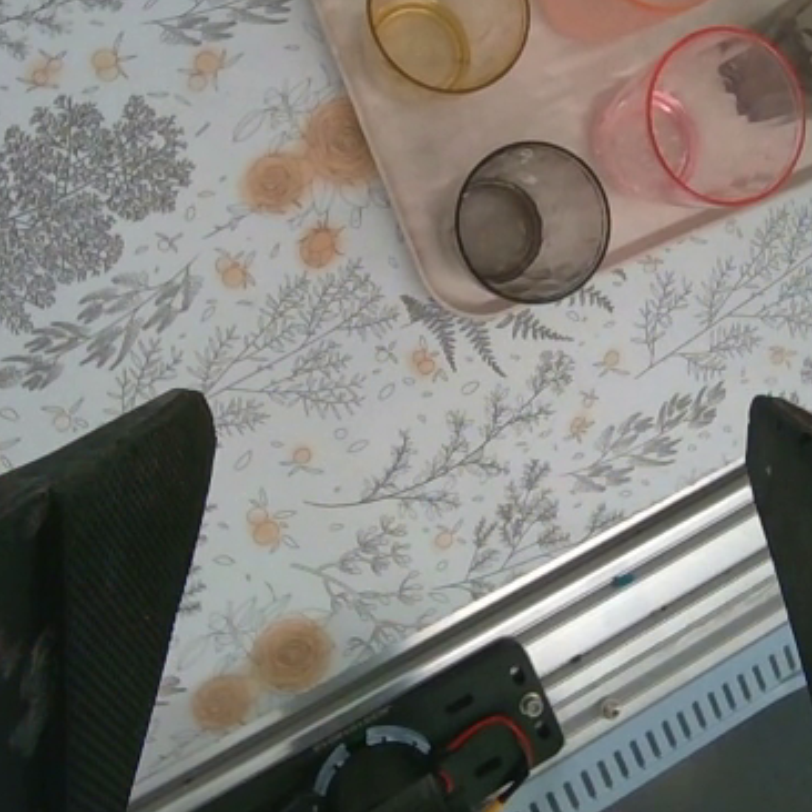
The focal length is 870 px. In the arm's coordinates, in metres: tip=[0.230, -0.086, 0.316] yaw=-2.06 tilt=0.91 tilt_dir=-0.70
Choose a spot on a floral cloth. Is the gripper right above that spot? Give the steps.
Floral cloth: at (56, 189)
Going straight down, the gripper lands at: (329, 345)
Error right in the picture ~ -0.131 m
Error up in the picture ~ 0.076 m
Picture right, in the arm's axes = (cos(yaw), sin(yaw)) = (cos(-2.06), sin(-2.06)) = (-0.470, -0.883)
Picture up, in the arm's axes = (-sin(yaw), cos(yaw)) = (0.883, -0.470)
Move = error right * picture right + error up * picture up = -0.131 * (-0.470, -0.883) + 0.076 * (0.883, -0.470) = (0.129, 0.080) m
Target = tip + move = (0.230, -0.086) + (0.129, 0.080) = (0.359, -0.006) m
Distance to move = sqrt(0.129**2 + 0.080**2) = 0.152 m
Lined up (within 0.02 m)? 0.152 >= 0.02, so no
